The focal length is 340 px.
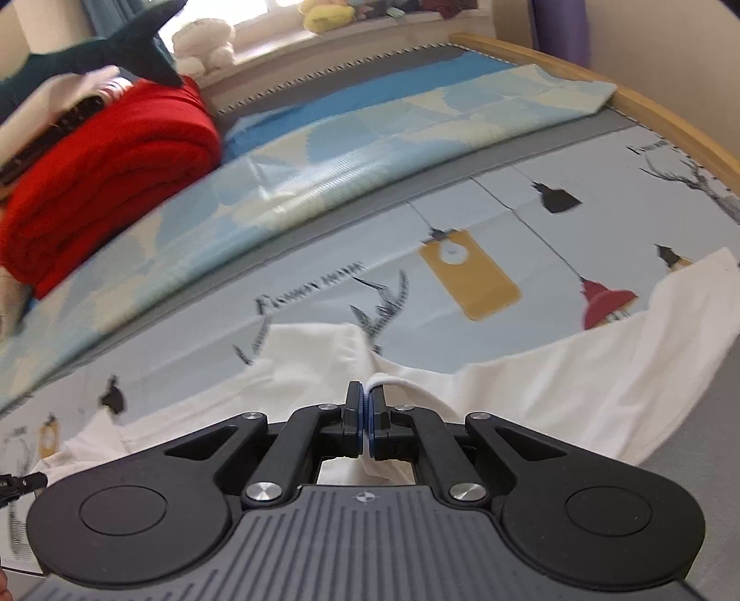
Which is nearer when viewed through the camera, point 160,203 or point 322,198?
point 322,198

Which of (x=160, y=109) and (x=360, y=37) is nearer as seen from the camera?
(x=160, y=109)

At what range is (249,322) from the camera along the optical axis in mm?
359

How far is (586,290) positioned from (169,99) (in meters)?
0.783

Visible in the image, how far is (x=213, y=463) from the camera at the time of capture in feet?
0.207

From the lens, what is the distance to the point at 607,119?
1.539ft

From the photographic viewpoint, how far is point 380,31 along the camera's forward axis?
85.0 centimetres

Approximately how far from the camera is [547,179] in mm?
398

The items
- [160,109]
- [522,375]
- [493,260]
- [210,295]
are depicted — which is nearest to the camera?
[522,375]

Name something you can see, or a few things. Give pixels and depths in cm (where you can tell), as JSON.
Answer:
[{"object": "dark plush toy", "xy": [110, 46]}, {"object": "wooden bed rail", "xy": [648, 110]}, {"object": "sheet", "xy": [462, 217], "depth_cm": 38.4}]

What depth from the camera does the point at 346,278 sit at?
365mm

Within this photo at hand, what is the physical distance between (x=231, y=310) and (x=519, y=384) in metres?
0.309

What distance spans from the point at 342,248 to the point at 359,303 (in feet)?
0.286

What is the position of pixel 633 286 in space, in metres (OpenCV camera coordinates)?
(0.271, -0.024, 0.277)

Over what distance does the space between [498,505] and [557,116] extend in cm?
65.6

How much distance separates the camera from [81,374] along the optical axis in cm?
38.0

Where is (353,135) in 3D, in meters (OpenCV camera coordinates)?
(-0.026, -0.310, 0.558)

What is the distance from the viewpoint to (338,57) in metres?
0.883
